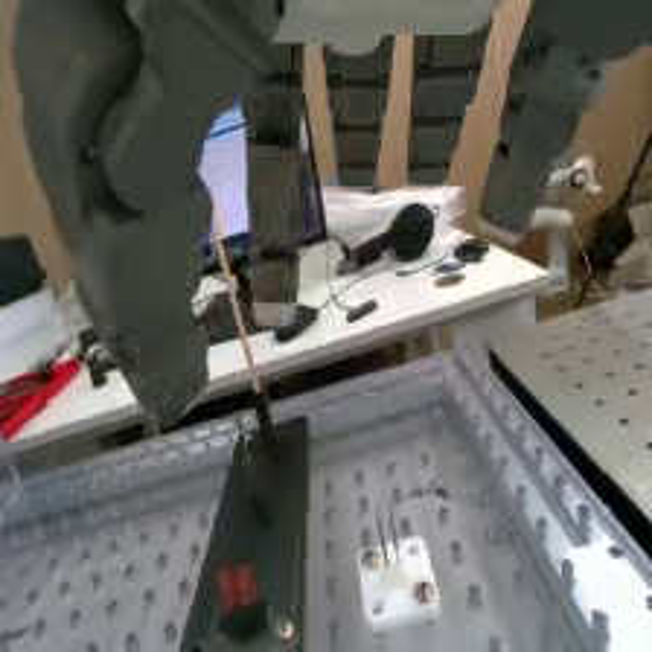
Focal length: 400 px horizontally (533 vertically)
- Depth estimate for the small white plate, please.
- 21.4 cm
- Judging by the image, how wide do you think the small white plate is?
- 3.9 cm
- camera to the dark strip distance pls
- 28.7 cm
